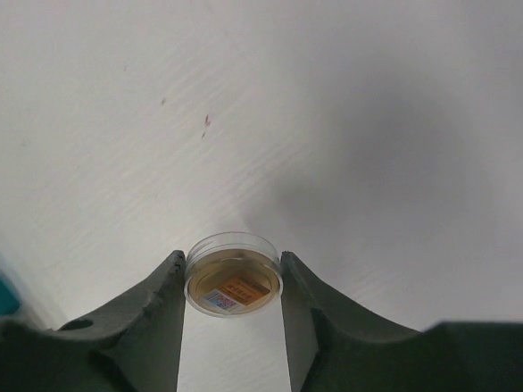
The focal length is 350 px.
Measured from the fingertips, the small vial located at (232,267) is 0.8 inches away.
